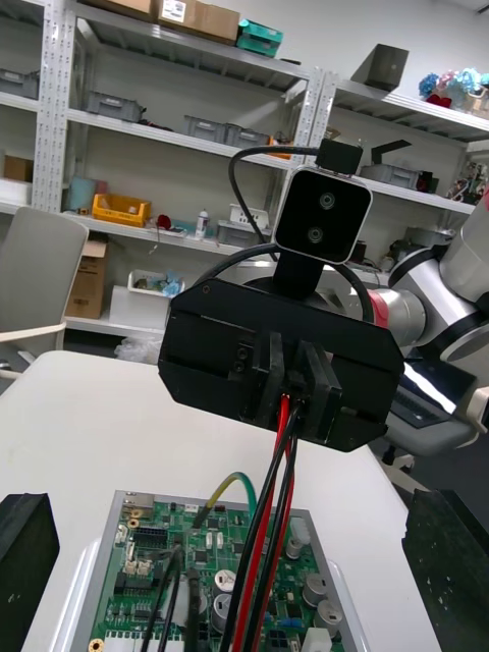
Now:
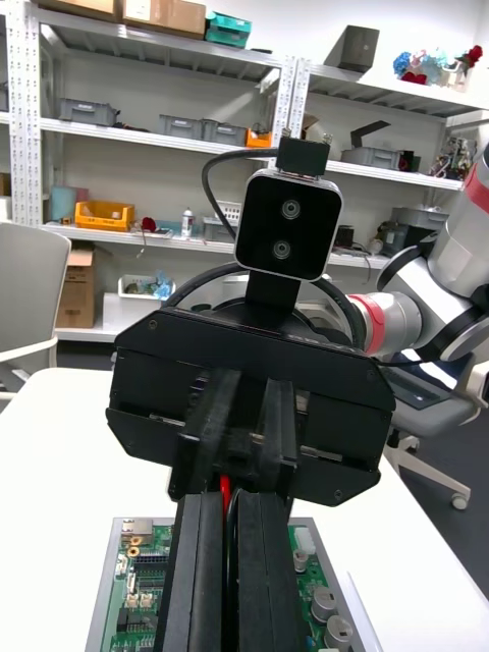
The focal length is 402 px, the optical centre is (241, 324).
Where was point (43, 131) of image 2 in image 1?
[69, 122]
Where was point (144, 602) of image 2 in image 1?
[141, 570]
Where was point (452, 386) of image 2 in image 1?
[452, 410]
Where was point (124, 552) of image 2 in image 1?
[124, 523]
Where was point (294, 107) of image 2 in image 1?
[318, 119]
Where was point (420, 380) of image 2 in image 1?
[420, 399]
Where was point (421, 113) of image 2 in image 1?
[443, 136]
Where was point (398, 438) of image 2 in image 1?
[394, 456]
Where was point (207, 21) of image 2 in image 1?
[240, 28]
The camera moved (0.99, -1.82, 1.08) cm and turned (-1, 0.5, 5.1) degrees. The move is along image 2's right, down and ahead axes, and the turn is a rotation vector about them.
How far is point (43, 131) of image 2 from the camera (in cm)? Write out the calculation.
Same point in image 1: (69, 122)
Lens distortion: small
With the camera's turn undone = (69, 122) rotated by (1, -0.5, -5.1) degrees = (45, 129)
Disparity in x = 45 - 43 = 2 px, too small to triangulate
Depth ≈ 213.0 cm
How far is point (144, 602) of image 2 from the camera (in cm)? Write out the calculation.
Same point in image 1: (141, 570)
Lens distortion: too large to triangulate
Depth ≈ 29.0 cm
